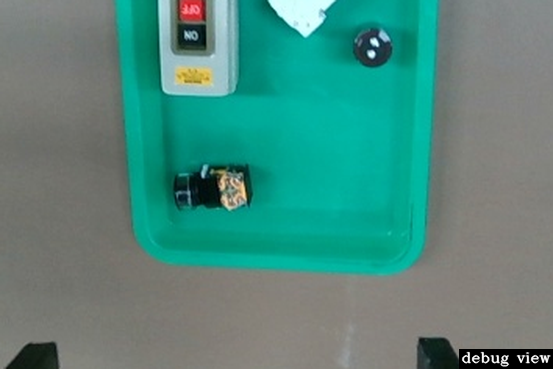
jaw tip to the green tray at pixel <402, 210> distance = 39.7cm
